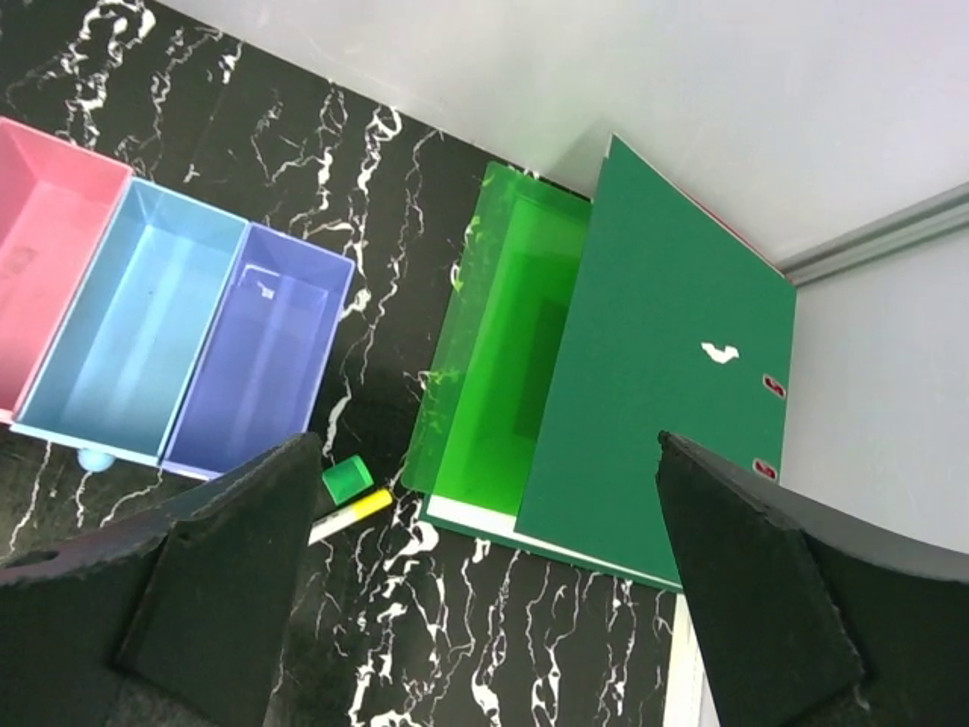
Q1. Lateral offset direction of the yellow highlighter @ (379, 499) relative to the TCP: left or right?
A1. That's left.

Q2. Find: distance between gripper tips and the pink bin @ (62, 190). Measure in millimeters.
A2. I estimate 422 millimetres.

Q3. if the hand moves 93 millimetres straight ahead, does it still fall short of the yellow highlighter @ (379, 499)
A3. yes

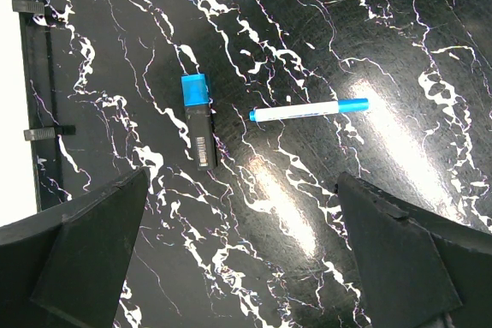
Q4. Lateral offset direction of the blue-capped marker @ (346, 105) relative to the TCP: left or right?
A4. That's right.

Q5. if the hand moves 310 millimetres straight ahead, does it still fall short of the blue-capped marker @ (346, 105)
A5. no

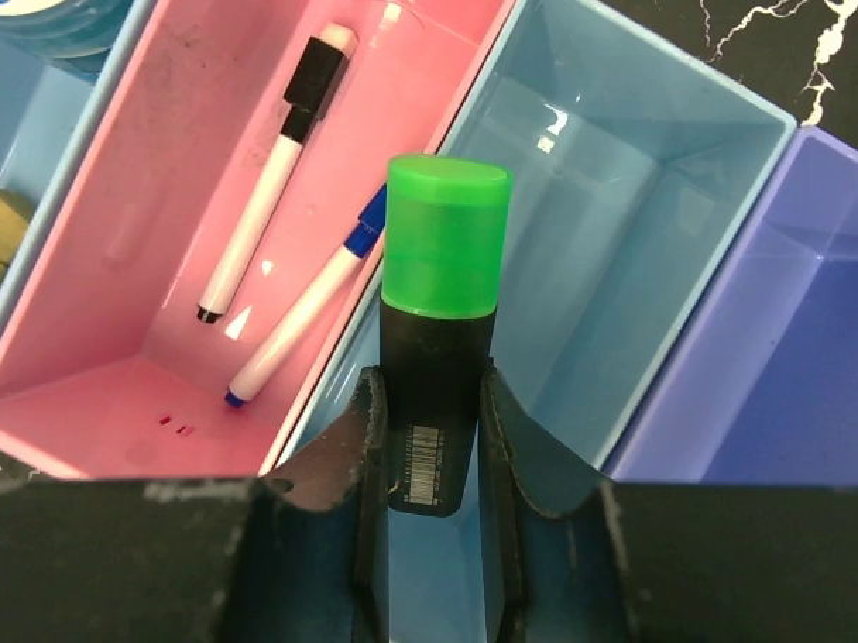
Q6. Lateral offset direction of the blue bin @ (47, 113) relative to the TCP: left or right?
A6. That's left.

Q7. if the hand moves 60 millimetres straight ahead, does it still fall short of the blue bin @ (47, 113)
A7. yes

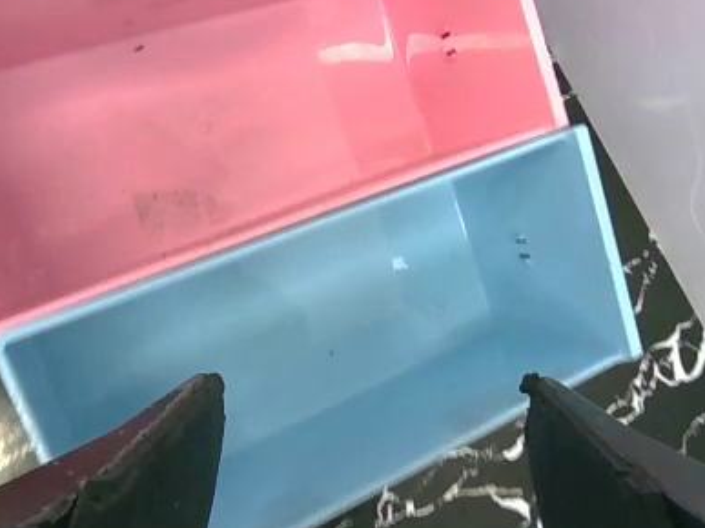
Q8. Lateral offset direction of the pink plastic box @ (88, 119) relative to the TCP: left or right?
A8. That's left.

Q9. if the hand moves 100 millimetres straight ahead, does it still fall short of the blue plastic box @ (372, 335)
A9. no

